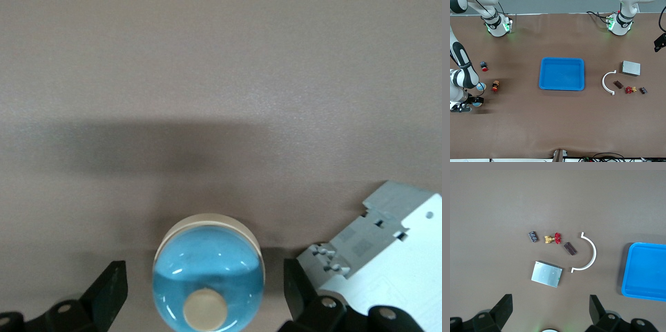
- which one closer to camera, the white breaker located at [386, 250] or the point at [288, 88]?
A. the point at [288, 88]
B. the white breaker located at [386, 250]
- B
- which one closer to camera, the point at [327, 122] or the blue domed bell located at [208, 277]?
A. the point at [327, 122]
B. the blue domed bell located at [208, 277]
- B
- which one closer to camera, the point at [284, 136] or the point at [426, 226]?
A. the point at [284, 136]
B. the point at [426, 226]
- B
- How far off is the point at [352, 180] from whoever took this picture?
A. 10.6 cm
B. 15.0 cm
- B
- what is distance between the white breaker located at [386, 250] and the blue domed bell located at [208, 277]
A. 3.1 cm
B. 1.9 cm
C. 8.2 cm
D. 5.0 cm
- C
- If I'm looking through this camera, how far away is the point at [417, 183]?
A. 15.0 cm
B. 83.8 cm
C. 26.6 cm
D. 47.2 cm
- A
